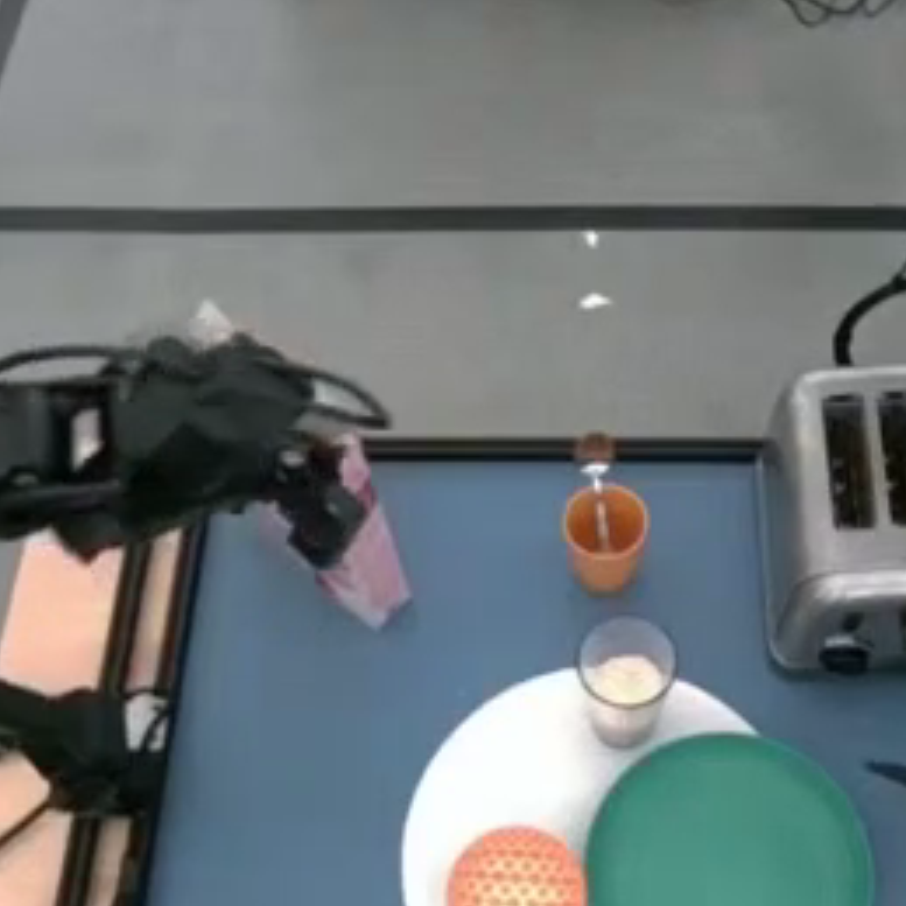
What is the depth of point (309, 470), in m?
0.720
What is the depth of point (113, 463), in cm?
58.6
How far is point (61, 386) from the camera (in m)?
0.602
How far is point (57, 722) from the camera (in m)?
0.885
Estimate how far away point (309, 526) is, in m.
0.717
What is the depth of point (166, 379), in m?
0.574
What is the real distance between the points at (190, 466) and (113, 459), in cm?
3.8
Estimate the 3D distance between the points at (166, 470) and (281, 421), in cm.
6.7
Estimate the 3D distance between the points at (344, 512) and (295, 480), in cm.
4.5
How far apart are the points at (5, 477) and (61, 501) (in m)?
0.028
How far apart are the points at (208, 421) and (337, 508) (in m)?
0.139
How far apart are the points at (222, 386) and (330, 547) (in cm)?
15.0
